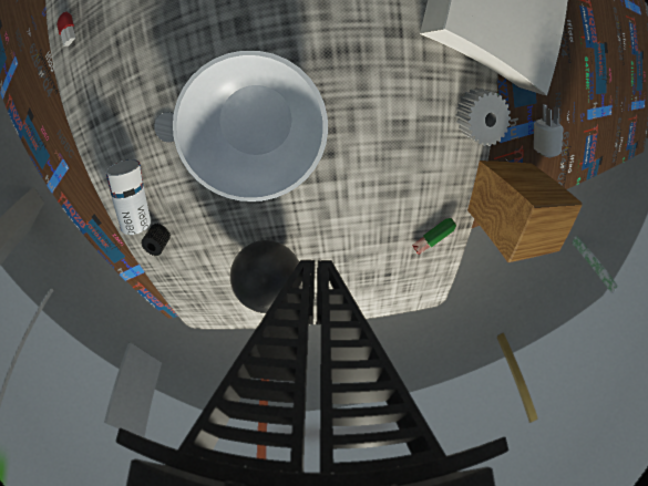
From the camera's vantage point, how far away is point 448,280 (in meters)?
0.298

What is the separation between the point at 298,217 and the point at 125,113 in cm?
18.4

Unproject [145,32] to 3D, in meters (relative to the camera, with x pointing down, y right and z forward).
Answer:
(-0.155, -0.132, 0.103)

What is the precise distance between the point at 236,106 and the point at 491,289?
7.283 ft

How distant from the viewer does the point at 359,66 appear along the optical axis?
0.467ft

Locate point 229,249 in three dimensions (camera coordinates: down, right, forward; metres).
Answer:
(0.007, -0.096, 0.242)

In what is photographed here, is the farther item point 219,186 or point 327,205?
point 327,205

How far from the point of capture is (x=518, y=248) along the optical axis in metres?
0.156

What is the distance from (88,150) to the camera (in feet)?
0.498

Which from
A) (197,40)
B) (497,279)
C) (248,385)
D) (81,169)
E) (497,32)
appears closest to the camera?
(248,385)

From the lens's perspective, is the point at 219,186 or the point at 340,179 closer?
the point at 219,186

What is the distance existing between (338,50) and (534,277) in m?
2.569

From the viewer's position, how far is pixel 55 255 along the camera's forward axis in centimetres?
123.8

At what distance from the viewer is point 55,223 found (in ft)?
3.447

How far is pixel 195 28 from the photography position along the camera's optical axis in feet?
0.364

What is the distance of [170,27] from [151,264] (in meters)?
0.251

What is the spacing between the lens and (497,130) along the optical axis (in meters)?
0.152
